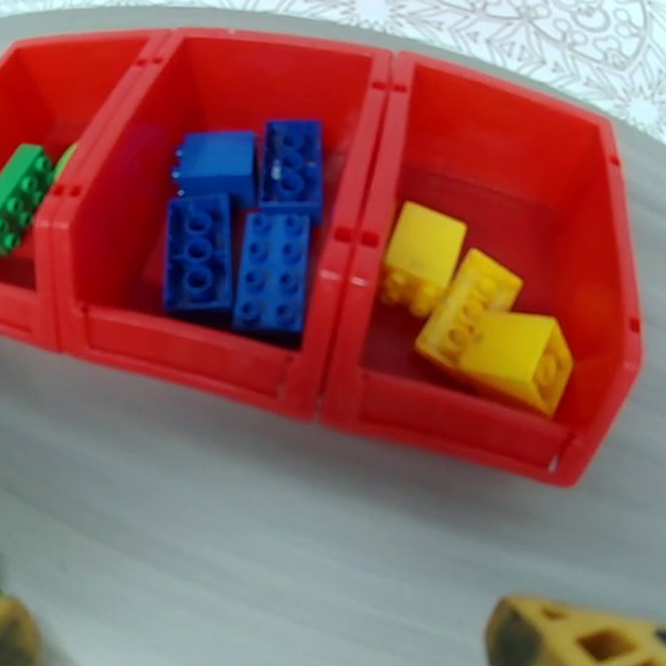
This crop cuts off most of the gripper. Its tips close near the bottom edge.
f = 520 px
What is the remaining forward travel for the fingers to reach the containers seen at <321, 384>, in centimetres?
About 11.9 cm.
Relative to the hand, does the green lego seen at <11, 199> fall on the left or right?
Left.
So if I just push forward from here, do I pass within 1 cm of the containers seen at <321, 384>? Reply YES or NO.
NO.
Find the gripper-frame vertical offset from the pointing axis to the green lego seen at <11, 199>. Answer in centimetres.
Up by 5.8 cm.
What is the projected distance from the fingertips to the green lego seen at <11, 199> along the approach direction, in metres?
About 0.224 m.
